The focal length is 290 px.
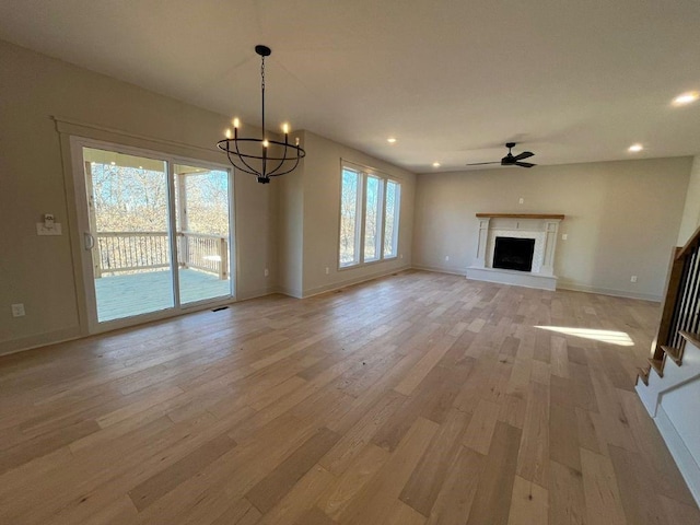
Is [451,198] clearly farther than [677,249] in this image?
Yes

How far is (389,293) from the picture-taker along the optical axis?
5.35m

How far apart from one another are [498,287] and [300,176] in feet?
15.6

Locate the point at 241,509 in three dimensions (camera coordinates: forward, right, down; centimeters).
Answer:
(132, -50, 114)

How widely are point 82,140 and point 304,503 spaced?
375 centimetres

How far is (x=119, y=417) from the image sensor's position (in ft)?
6.23

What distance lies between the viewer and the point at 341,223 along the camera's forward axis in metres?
5.61

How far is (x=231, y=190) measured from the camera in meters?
4.27

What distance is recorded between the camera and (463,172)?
23.9 ft

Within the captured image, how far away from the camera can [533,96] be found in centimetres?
298

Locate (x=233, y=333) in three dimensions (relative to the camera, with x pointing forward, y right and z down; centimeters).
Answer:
(332, -135, 82)

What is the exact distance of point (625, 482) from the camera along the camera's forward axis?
5.02ft

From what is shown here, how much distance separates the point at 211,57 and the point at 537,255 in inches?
274

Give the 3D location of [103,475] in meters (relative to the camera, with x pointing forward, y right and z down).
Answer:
(1.47, -1.27, 1.10)

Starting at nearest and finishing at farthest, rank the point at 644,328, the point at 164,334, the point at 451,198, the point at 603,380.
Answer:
the point at 603,380, the point at 164,334, the point at 644,328, the point at 451,198

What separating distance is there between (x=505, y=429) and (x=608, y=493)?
1.76 feet

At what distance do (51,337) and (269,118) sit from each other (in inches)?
139

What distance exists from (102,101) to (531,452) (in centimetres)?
476

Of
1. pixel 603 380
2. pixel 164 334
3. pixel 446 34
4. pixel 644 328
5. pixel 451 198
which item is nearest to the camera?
pixel 446 34

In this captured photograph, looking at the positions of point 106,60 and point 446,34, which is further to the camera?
point 106,60

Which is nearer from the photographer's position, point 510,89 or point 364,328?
point 510,89

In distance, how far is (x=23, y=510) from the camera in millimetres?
1281

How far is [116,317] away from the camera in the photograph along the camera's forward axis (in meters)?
3.35
